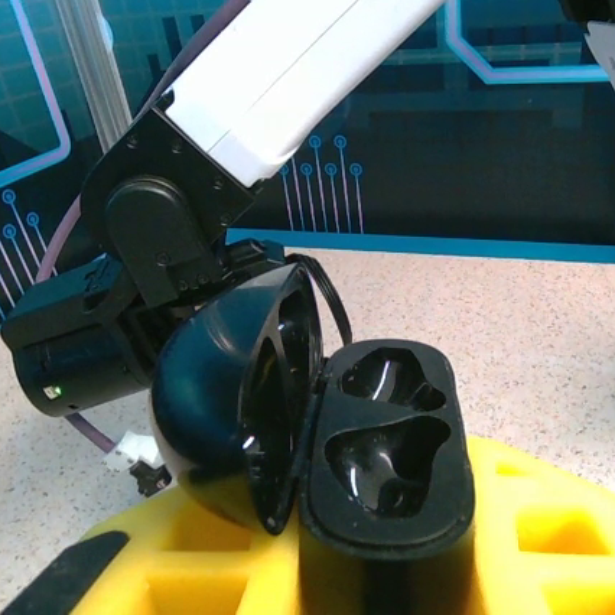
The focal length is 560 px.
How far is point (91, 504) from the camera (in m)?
0.418
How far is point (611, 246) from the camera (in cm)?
71.8
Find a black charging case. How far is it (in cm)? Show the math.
Pixel: (266, 423)
Edge pixels: (172, 338), (471, 519)
Size in the image = sqrt((471 - 172)^2 + (519 - 338)^2) = 350 px
Physical size: about 4.0 cm
Distance from the camera = focal length * physical size / size in the image = 560 * 4.0 / 350 = 6.4 cm
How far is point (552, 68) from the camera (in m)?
0.641
